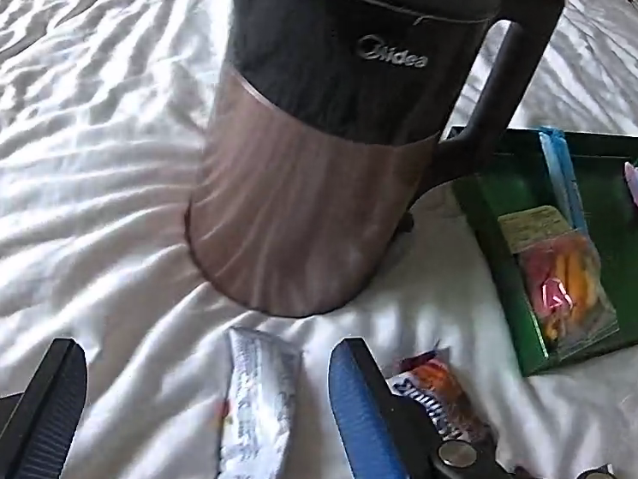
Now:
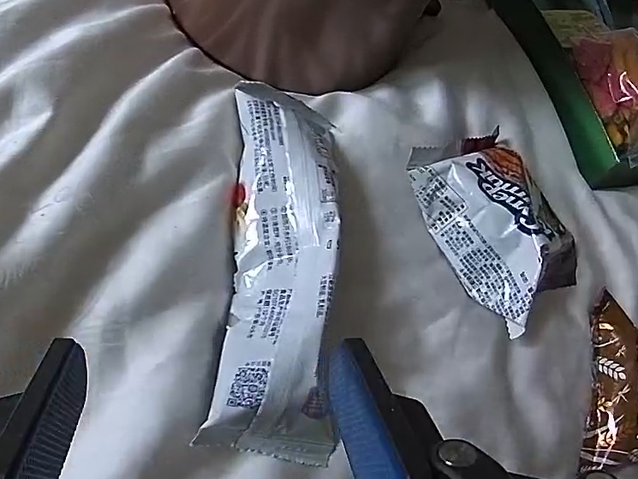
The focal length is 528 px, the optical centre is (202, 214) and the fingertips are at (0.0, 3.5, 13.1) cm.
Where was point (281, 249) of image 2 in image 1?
[250, 448]
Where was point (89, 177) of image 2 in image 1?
[123, 397]
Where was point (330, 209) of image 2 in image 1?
[283, 425]
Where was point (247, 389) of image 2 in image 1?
out of view
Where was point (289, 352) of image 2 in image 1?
out of view
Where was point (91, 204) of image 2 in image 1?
[123, 415]
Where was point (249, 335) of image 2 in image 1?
out of view
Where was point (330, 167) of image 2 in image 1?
[289, 392]
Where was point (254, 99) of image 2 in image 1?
[241, 338]
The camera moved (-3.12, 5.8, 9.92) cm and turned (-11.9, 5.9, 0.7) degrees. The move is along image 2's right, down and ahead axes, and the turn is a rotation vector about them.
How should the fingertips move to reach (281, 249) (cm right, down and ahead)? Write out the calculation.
Match in image 1: (250, 448)
Lens distortion: large, but it has little effect on this depth
Corrected for the turn = (250, 448) rotated by (11.9, -5.9, -0.7) degrees = (196, 325)
Parallax in x = 196 − 281 = -85 px
Pixels from centre = 196 − 202 = -6 px
Depth = (focal length × move right − pixels from centre × move ahead) ÷ parallax = (528 × (-3.12) − (-6) × 9.92) ÷ (-85) = (-1647.36 − (-59.52)) ÷ (-85) = -1587.84 ÷ (-85) = 18.7 cm
Right of the camera = (x − centre x) × depth ÷ focal length = (281 − 202) × 18.7 ÷ 528 = 2.8 cm
Down from the camera = (y − centre y) × depth ÷ focal length = (249 − 214) × 18.7 ÷ 528 = 1.2 cm
Offset = (right, down, depth) − fingertips = (2.8, 1.2, 18.7) − (0.0, 3.5, 13.1) = (2.8, -2.3, 5.6) cm
Would closing now pinch that exact spot? no
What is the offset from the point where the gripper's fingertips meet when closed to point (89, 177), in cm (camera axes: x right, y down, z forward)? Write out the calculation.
Match in image 1: (123, 397)
Lens distortion: too large to triangulate
Depth ≈ 19.8 cm
Right of the camera = (x − centre x) × depth ÷ focal length = (89 − 202) × 19.8 ÷ 528 = -4.2 cm
Down from the camera = (y − centre y) × depth ÷ focal length = (177 − 214) × 19.8 ÷ 528 = -1.4 cm
Offset = (right, down, depth) − fingertips = (-4.2, -1.4, 19.8) − (0.0, 3.5, 13.1) = (-4.2, -4.9, 6.7) cm
Would closing now pinch that exact spot? no
